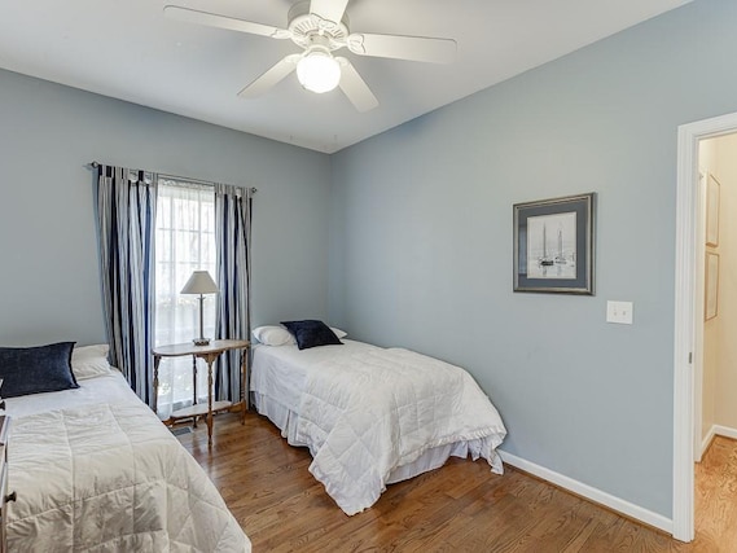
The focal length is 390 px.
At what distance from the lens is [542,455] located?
2.57 meters

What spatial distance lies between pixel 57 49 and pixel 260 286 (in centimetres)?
228

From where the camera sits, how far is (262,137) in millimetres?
3912

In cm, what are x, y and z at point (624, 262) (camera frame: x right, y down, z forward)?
(144, -8, 219)

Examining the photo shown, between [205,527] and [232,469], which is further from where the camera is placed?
[232,469]

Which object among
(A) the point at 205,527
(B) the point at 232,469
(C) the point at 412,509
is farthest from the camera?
(B) the point at 232,469

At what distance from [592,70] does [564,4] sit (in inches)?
20.5

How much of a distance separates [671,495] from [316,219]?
12.0ft

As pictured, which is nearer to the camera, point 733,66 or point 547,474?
point 733,66

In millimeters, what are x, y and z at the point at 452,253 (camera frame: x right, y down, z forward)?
(673, -186, 3118)

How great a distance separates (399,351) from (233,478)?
1.54 meters

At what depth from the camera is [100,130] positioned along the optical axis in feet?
9.90

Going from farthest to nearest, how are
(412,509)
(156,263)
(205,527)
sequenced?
(156,263) > (412,509) > (205,527)

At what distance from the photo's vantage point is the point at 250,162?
3.84 metres

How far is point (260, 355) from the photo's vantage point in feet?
11.7

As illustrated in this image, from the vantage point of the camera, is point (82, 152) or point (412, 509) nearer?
point (412, 509)

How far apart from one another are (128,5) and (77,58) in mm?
808

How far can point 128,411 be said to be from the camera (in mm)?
2012

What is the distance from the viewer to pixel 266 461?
109 inches

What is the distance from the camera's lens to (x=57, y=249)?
285 centimetres

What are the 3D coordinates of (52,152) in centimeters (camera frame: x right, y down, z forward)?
(-228, -90, 283)

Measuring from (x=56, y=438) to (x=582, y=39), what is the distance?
335 centimetres

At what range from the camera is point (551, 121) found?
2506 mm
